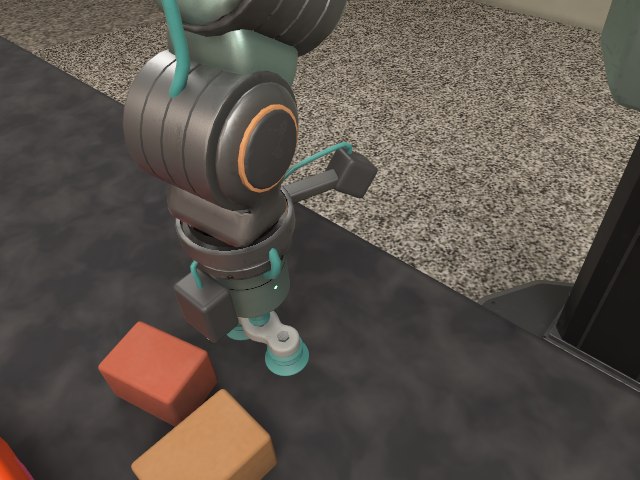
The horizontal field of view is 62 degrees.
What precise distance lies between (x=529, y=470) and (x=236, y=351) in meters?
0.268

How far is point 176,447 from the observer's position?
1.265 ft

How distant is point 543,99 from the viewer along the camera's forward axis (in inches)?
86.87

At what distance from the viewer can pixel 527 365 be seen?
472 millimetres

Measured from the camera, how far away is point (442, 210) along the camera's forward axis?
1.764m

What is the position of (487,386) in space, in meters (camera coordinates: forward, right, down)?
(0.460, 0.146, 0.128)

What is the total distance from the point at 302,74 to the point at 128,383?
2232 millimetres

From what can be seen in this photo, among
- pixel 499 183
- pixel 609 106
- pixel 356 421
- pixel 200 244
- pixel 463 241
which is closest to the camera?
pixel 200 244

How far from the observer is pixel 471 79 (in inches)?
92.67

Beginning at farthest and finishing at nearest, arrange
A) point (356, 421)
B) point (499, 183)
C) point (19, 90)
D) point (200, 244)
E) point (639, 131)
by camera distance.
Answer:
point (639, 131), point (499, 183), point (19, 90), point (356, 421), point (200, 244)

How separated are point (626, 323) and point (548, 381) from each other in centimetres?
59.3

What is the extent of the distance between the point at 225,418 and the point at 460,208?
4.885 feet

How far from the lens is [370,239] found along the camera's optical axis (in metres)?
1.687

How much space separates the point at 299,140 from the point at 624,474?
181.5 centimetres

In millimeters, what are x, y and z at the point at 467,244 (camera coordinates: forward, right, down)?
(1648, 460, 14)

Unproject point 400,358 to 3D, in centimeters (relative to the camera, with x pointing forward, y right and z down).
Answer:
(48.5, 7.4, 10.9)

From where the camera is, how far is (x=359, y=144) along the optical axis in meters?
2.054

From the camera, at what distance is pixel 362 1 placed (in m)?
3.039

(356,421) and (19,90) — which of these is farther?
(19,90)

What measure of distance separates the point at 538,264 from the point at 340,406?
128.9cm

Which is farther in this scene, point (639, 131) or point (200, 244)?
point (639, 131)

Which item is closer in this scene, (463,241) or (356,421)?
(356,421)

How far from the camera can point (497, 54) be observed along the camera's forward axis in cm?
250.3
